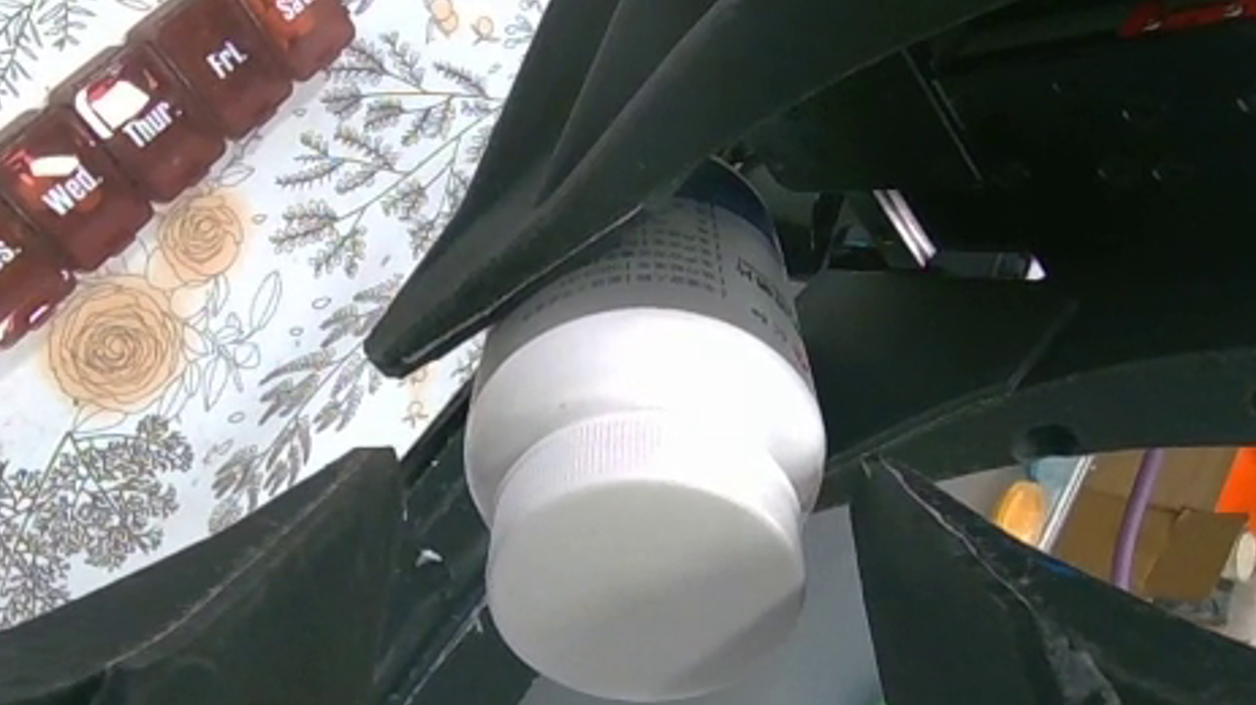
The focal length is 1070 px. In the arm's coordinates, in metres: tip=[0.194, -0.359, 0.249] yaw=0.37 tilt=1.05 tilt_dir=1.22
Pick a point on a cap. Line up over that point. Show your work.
Cap: at (652, 502)
Going straight down, the gripper lands at: (625, 477)
Offset right in the image: about -0.019 m (measured parallel to the ground, though from here the point appears right of the landing spot)
Offset up in the image: about 0.005 m (measured parallel to the ground, though from here the point appears below the landing spot)
Image right, in the arm's axes = (cos(yaw), sin(yaw)) = (cos(0.37), sin(0.37)) = (0.932, 0.362)
Image up, in the arm's axes = (-sin(yaw), cos(yaw)) = (-0.362, 0.932)
Move = offset right * image right + offset up * image up = -0.019 * (0.932, 0.362) + 0.005 * (-0.362, 0.932) = (-0.020, -0.002) m
Goal = tip + move = (0.194, -0.359) + (-0.020, -0.002) = (0.174, -0.361) m
Distance to move = sqrt((-0.020)^2 + (-0.002)^2) = 0.02010 m
Lined up to begin with (within 0.02 m)? 0.02010 >= 0.02, so no
